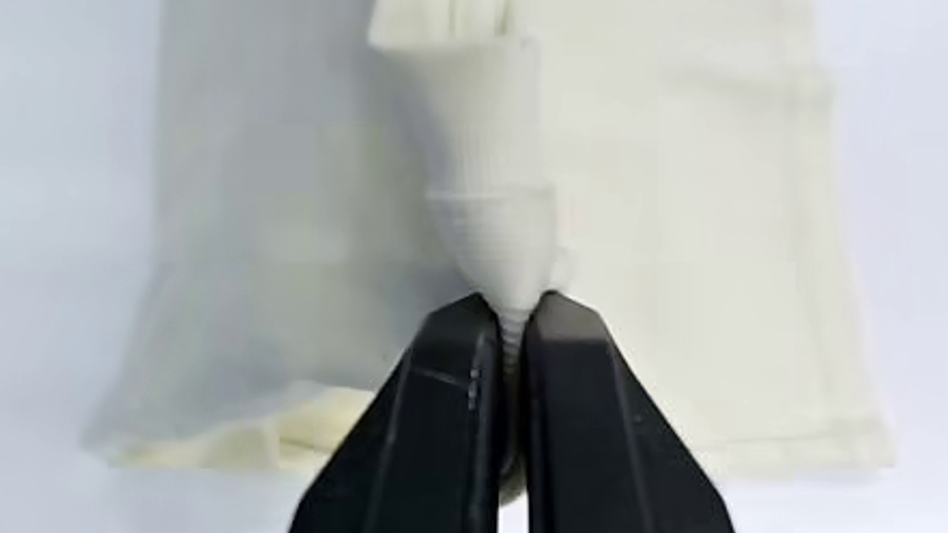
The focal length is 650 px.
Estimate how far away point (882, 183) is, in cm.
28.4
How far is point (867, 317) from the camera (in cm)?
26.6
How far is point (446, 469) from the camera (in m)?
0.061
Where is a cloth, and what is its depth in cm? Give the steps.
Pixel: (676, 93)
Opposite edges: (166, 87), (830, 95)
Size in the image = sqrt((830 - 166)^2 + (95 - 87)^2) = 664 px
Actual size ≈ 26.9 cm
Distance from the camera = focal length * actual size / size in the image = 650 * 26.9 / 664 = 26.3 cm
